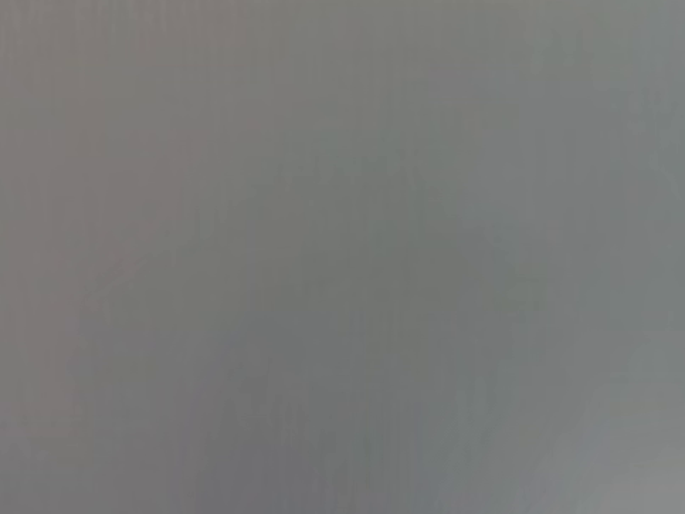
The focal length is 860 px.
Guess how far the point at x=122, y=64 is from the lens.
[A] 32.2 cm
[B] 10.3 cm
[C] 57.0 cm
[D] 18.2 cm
[A]

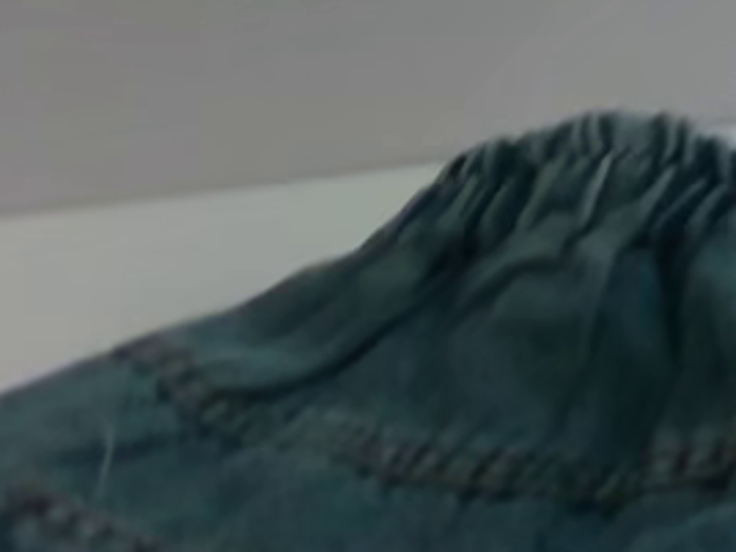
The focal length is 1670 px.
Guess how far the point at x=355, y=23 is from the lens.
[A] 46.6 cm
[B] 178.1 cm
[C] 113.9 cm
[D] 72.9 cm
[A]

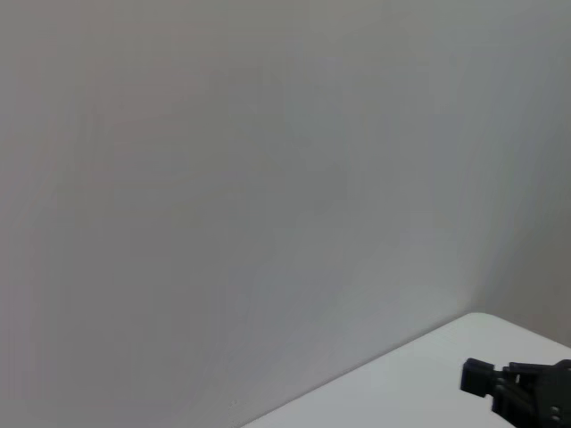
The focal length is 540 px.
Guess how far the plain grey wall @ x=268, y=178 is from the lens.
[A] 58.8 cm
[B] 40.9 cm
[B]

